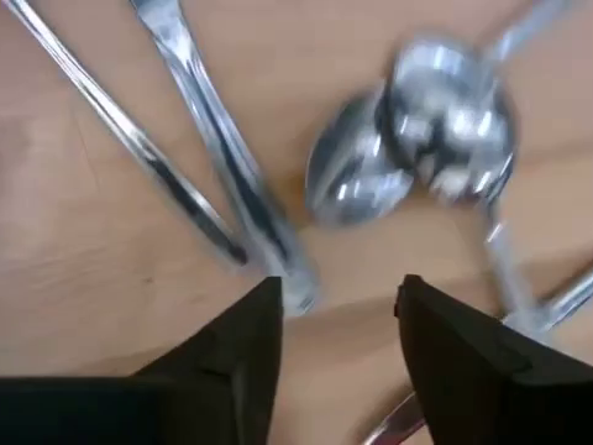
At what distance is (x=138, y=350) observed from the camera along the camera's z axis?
15.0 cm

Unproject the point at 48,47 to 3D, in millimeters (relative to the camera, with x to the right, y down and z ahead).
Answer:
(-75, -53, 121)

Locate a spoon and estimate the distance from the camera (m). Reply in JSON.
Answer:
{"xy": [444, 118], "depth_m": 0.136}

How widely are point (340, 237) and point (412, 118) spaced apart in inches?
1.93

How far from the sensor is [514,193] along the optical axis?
155 mm

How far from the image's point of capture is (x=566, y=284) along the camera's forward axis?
0.17 m

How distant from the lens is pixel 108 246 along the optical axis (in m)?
0.14

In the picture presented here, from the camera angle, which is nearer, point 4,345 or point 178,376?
point 178,376

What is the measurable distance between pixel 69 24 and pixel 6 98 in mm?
30

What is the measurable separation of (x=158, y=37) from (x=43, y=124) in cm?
4.6

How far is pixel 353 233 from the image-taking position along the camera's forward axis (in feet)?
0.49

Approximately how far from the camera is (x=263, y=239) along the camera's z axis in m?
0.14

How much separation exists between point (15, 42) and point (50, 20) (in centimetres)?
1.2

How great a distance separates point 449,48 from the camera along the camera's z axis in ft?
0.45

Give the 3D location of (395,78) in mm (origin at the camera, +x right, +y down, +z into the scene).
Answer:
(34, -49, 136)

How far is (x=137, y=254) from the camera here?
141 mm

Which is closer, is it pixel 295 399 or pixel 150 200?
pixel 150 200

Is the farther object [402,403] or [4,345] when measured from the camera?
[402,403]
